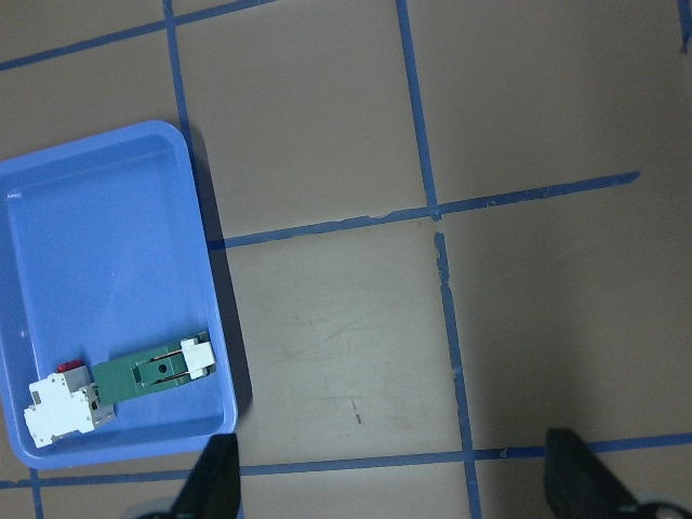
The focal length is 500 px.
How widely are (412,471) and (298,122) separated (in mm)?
363

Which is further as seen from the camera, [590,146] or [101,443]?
[101,443]

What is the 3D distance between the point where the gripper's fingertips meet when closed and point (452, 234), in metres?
0.340

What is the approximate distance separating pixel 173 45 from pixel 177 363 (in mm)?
319

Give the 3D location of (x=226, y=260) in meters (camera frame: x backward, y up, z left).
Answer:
(-0.509, -0.002, 0.126)

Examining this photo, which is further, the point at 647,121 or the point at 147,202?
the point at 147,202

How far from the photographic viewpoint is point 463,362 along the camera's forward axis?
0.483 meters

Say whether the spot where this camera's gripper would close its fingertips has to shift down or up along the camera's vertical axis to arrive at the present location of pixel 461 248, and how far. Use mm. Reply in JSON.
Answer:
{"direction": "up", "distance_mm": 68}

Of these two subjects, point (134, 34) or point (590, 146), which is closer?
point (590, 146)

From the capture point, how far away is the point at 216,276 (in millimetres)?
512

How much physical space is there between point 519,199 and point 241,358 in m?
0.316

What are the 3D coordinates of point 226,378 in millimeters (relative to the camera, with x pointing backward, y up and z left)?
(-479, -115, 119)

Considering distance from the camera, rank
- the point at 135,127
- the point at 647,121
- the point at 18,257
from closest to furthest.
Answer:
the point at 647,121
the point at 135,127
the point at 18,257

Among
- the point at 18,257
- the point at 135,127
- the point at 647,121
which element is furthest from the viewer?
the point at 18,257

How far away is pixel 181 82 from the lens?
506mm

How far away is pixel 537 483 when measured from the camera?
0.479 m

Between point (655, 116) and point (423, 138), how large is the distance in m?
0.209

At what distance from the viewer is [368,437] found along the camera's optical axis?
49.8cm

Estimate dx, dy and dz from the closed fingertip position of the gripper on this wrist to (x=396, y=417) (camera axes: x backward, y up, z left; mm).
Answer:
(-333, -99, -33)

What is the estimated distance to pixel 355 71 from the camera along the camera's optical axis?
19.06 inches

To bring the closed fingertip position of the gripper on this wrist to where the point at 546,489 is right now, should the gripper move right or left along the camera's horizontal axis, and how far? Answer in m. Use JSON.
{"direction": "right", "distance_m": 0.045}

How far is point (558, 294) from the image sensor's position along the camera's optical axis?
46.9 cm

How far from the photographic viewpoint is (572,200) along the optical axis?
464 millimetres

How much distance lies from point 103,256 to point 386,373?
318 mm

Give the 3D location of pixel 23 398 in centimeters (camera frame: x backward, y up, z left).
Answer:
(-52.6, -14.8, 34.6)

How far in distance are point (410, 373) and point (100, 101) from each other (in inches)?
16.63

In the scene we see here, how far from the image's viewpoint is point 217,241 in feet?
1.672
